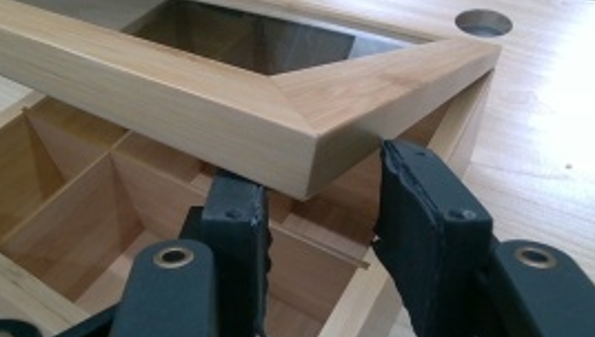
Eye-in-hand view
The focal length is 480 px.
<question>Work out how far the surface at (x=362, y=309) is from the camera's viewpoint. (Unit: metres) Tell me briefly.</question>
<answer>0.172 m from the camera.</answer>
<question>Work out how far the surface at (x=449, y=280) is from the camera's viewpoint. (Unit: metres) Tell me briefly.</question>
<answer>0.075 m from the camera.</answer>
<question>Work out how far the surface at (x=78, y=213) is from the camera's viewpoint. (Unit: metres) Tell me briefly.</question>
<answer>0.234 m from the camera.</answer>
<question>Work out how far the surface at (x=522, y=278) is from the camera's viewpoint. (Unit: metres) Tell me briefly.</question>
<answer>0.066 m from the camera.</answer>
